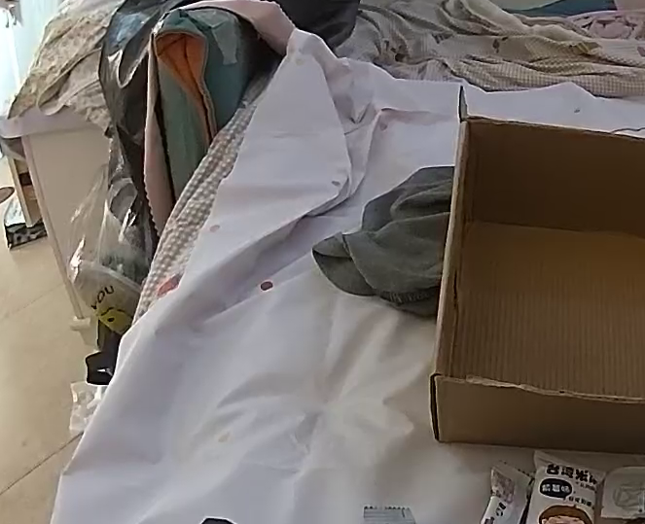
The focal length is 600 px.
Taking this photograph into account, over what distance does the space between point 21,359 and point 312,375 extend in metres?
1.172

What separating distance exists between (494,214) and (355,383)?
0.531 feet

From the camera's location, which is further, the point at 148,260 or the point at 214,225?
the point at 148,260

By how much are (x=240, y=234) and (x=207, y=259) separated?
0.039m

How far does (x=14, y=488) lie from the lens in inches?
38.93

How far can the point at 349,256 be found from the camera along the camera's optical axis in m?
0.477

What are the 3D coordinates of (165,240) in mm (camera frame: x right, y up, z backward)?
(-160, 25, -595)

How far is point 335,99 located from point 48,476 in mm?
841

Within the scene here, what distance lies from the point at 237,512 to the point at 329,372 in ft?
0.420

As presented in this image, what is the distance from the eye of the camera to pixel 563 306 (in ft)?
1.282

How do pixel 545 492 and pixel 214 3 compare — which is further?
pixel 214 3

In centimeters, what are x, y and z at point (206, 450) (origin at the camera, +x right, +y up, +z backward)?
(-7.8, -11.5, -36.6)

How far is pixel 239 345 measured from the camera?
0.439m

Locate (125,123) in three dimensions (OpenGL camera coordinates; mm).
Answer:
(-264, 181, -741)

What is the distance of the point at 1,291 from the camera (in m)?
1.594

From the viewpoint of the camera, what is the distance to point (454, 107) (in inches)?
33.45

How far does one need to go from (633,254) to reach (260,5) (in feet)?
1.696

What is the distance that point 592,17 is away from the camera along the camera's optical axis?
1504 millimetres

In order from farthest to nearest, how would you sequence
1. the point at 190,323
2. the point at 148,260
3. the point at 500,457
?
the point at 148,260 > the point at 190,323 > the point at 500,457

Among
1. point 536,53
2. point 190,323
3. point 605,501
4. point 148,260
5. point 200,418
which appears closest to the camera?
point 605,501

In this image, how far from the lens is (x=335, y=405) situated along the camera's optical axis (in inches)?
15.04

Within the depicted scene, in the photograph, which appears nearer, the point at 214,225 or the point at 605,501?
the point at 605,501

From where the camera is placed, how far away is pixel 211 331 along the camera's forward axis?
0.457 meters
